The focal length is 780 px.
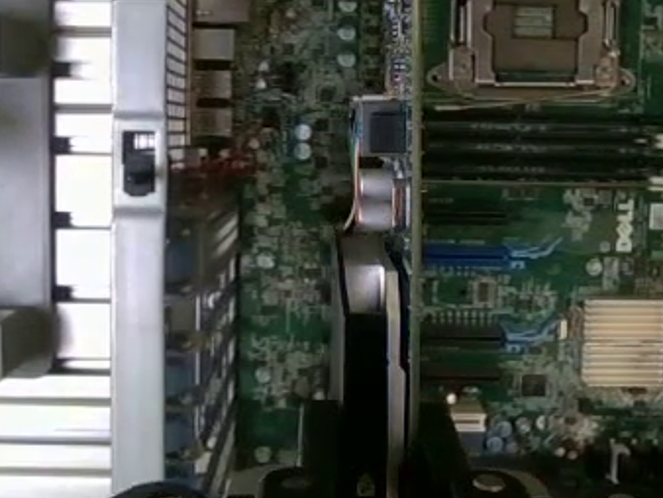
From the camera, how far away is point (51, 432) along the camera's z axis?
42.3 cm

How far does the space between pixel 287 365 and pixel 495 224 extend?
0.412 ft

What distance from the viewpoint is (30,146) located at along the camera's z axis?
1.297 feet

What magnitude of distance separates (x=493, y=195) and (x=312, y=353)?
0.393 feet

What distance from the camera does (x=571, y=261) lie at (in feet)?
1.280

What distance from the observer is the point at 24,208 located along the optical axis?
15.75 inches

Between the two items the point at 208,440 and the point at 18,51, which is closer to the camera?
the point at 208,440

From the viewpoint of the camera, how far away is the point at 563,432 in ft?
1.323

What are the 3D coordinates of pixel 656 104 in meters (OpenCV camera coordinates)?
(0.160, -0.071, 0.379)

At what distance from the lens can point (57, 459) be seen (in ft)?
1.398

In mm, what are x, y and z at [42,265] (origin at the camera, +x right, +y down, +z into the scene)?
(-152, 9, 405)

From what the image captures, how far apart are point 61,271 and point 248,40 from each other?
15.7cm

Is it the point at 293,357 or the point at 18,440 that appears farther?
the point at 18,440

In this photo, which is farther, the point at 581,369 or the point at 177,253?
the point at 581,369

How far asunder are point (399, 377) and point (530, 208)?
24.9 cm

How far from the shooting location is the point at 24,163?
39.6 centimetres

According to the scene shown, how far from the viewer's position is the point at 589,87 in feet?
1.230

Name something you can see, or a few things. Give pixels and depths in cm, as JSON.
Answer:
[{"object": "gpu", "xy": [373, 300], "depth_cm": 15.7}, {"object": "motherboard", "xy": [614, 220], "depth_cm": 38.8}]
